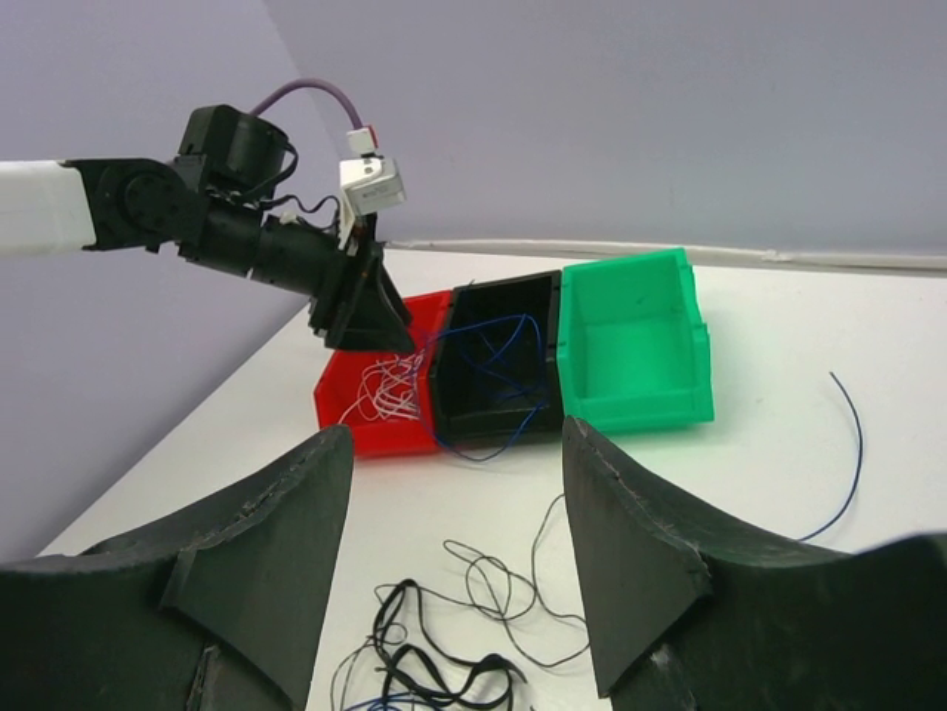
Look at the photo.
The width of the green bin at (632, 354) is 12 cm.
